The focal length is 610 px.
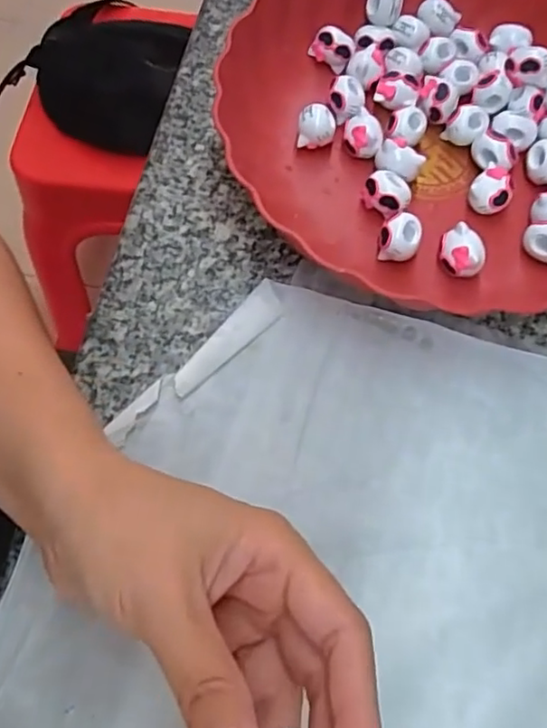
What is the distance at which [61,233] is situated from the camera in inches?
27.68

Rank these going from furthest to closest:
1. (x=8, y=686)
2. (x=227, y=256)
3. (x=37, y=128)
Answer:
(x=37, y=128) > (x=227, y=256) > (x=8, y=686)

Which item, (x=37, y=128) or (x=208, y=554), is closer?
(x=208, y=554)

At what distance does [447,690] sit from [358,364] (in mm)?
134

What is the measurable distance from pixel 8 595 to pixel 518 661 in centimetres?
20.4

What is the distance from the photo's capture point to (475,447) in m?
0.290

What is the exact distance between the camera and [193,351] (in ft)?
0.984

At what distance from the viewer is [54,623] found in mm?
258

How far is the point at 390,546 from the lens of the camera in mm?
272

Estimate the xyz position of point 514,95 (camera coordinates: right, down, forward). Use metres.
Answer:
(0.145, -0.162, 0.340)

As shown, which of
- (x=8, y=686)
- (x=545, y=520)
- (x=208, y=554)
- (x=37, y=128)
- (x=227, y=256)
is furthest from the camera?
(x=37, y=128)

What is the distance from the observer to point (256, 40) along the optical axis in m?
0.334

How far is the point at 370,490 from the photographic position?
0.916ft

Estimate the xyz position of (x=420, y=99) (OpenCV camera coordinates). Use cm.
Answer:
(8.8, -15.8, 33.8)

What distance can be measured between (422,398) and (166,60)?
0.480 m

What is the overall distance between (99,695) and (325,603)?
0.111m

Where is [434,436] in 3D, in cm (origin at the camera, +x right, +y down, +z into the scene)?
(7.5, 3.1, 28.9)

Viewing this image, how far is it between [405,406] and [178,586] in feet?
0.463

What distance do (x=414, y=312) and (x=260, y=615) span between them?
16.0 cm

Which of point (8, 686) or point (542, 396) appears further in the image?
point (542, 396)

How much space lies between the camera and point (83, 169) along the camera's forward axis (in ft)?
2.094

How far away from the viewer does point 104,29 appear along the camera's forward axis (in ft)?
1.917
